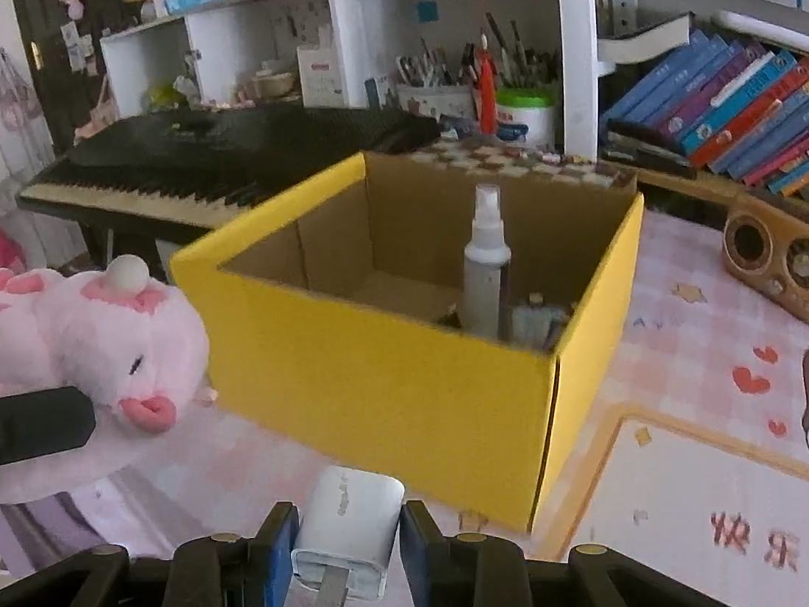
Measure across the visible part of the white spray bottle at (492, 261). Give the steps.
Physical size ≈ 3.0 cm
Edges: (465, 259), (509, 263)
Size in the image = sqrt((509 - 465)^2 + (263 - 259)^2) = 44 px
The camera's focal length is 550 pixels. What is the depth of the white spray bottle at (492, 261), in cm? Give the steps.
Distance = focal length * physical size / size in the image = 550 * 3.0 / 44 = 37.5 cm
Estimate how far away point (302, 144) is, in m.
0.748
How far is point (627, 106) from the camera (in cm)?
58.5
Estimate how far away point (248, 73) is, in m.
1.092
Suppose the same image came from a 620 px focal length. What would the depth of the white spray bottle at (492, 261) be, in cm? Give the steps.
Distance = focal length * physical size / size in the image = 620 * 3.0 / 44 = 42.3 cm
